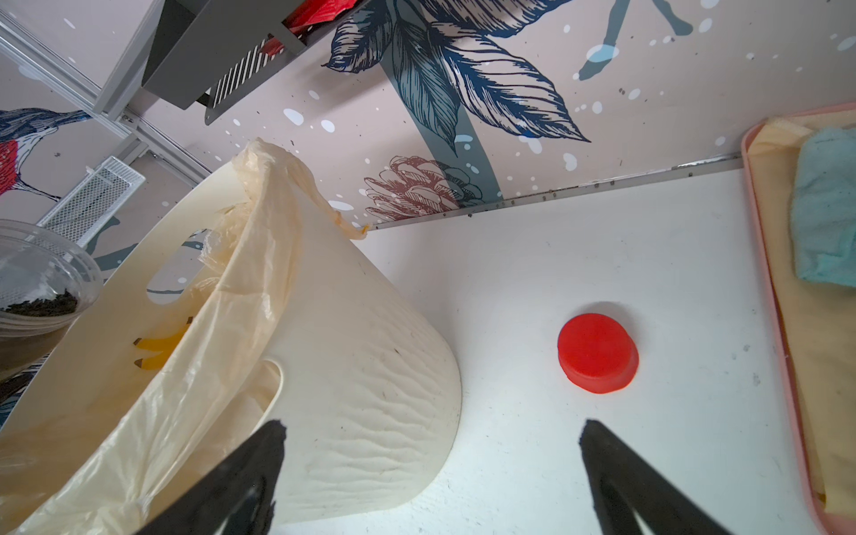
Prompt: Someone sharing the camera's viewpoint is told to glance toward the loose red lid. With 12 o'clock straight ahead, should they glance nearer 9 o'clock or 3 o'clock?
Response: 3 o'clock

Prompt: To drop the loose red lid out of the shot soonest, which way should the camera pan, left or right?
Response: left

